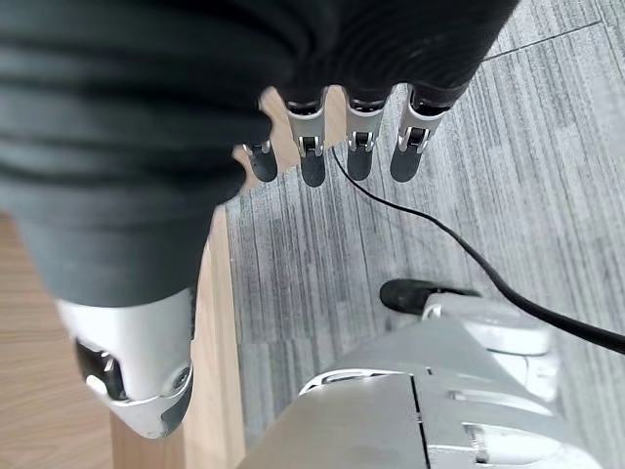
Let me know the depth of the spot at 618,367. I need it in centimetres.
roughly 47.3 cm
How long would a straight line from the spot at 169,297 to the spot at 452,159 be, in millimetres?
roughly 662 mm
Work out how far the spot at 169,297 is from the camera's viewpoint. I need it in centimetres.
roughly 6.6 cm
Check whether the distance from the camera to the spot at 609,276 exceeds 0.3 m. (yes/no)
yes
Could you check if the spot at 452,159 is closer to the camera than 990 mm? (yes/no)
yes
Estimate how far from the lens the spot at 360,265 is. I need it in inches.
roughly 25.7 in
